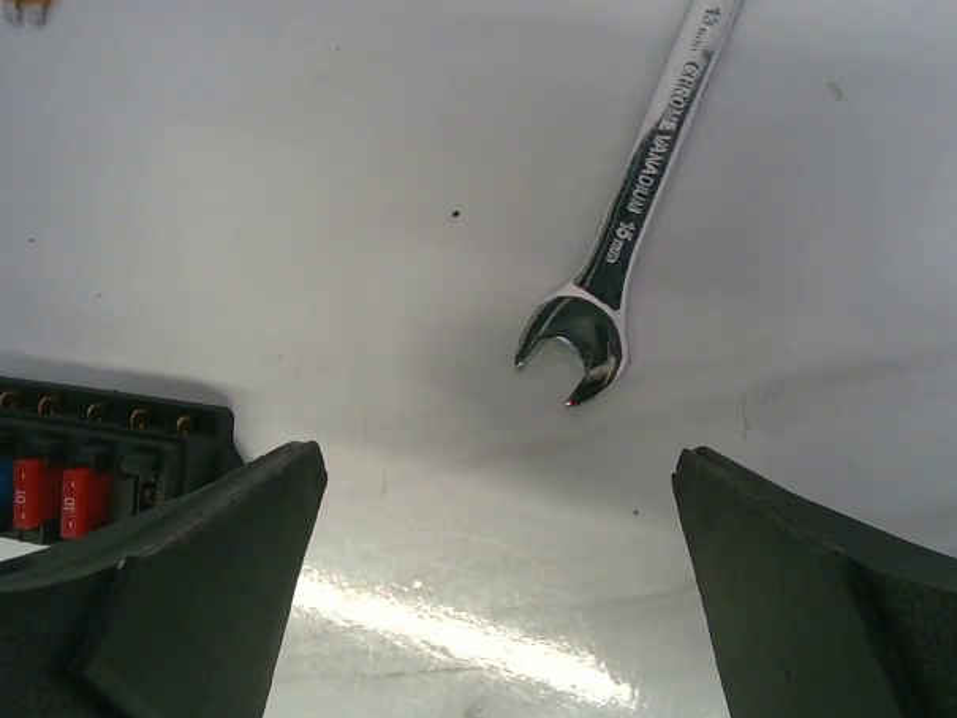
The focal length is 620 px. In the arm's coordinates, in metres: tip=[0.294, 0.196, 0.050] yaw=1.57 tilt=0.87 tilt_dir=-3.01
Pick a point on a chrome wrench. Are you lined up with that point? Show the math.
Chrome wrench: at (581, 315)
Where the gripper would land if lowered straight down: (513, 442)
Gap right in the image ≈ 0.020 m
Gap up in the image ≈ 0.037 m
Image right, in the arm's axes = (cos(yaw), sin(yaw)) = (cos(1.57), sin(1.57)) = (0.001, 1.000)
Image up, in the arm's axes = (-sin(yaw), cos(yaw)) = (-1.000, 0.001)
Move = gap right × image right + gap up × image up = 0.020 × (0.001, 1.000) + 0.037 × (-1.000, 0.001) = (-0.037, 0.020) m
New position = tip + move = (0.294, 0.196) + (-0.037, 0.020) = (0.257, 0.216) m
Length of the move = √((-0.037)² + 0.020²) = 0.042 m
Lined up (within 0.02 m)? 0.042 ≥ 0.02, so no
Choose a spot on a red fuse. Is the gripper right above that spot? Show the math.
Red fuse: at (86, 486)
Where the gripper would land if lowered straight down: (513, 442)
Gap right in the image ≈ -0.122 m
Gap up in the image ≈ -0.012 m
Image right, in the arm's axes = (cos(yaw), sin(yaw)) = (cos(1.57), sin(1.57)) = (0.001, 1.000)
Image up, in the arm's axes = (-sin(yaw), cos(yaw)) = (-1.000, 0.001)
Move = gap right × image right + gap up × image up = -0.122 × (0.001, 1.000) + (-0.012) × (-1.000, 0.001) = (0.012, -0.122) m
New position = tip + move = (0.294, 0.196) + (0.012, -0.122) = (0.306, 0.074) m
Length of the move = √(0.012² + (-0.122)²) = 0.123 m
Lined up (within 0.02 m)? 0.123 ≥ 0.02, so no
